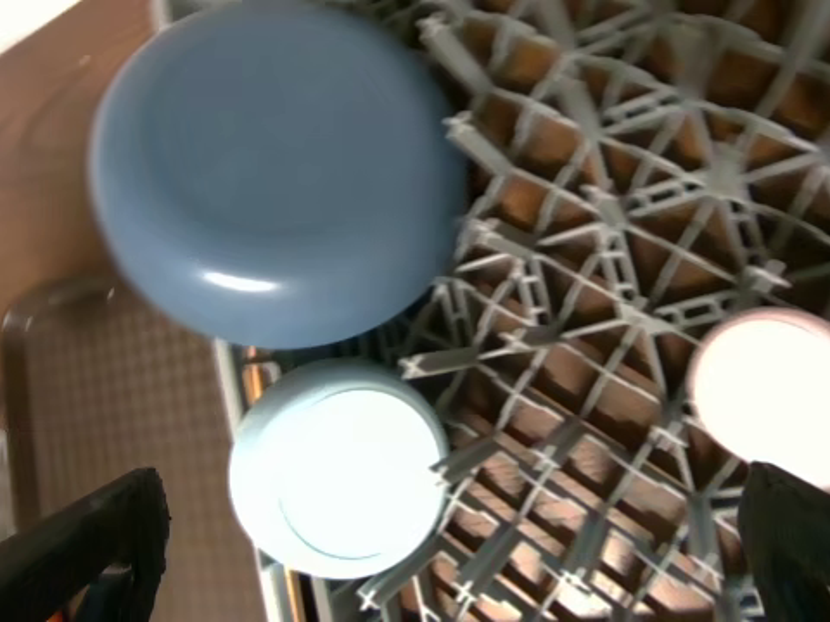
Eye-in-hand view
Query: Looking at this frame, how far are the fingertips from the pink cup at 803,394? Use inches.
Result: Estimated at 6.3in.
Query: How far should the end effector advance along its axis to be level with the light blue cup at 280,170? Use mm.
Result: 194mm ahead.
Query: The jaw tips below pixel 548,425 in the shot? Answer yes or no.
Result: Yes.
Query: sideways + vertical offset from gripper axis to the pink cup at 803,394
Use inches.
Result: It's 4.8in right and 1.5in down in the gripper's frame.
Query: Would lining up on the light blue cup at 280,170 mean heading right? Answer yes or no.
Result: No
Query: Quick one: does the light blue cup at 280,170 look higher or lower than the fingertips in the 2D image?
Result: The light blue cup at 280,170 is higher in the 2D image.
